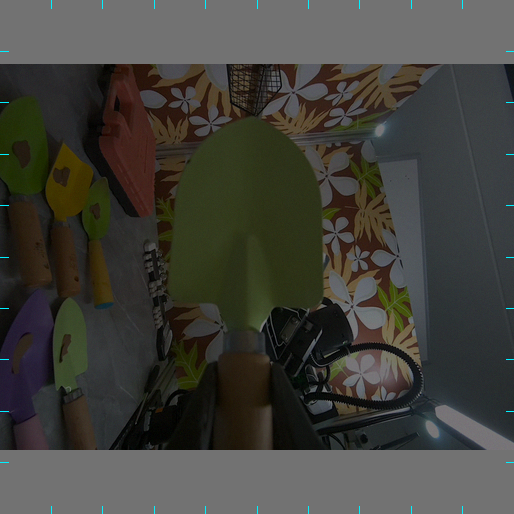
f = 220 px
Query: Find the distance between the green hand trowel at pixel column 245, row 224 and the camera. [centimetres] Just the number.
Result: 10.5
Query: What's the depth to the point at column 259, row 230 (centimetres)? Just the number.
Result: 10.4
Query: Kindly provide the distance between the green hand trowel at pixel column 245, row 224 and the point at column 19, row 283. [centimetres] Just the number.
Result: 26.1
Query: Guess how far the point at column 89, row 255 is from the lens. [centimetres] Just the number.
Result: 32.2
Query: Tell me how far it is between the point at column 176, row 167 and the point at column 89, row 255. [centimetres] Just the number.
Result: 61.9
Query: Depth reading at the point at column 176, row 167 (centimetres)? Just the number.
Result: 84.0
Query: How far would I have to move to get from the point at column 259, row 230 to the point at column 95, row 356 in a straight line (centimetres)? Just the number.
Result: 36.3
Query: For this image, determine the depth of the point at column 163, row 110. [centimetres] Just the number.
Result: 65.6
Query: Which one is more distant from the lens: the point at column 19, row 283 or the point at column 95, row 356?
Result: point at column 95, row 356
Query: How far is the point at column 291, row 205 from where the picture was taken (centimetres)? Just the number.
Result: 10.6
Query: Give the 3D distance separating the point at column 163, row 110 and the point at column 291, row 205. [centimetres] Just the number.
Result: 75.2
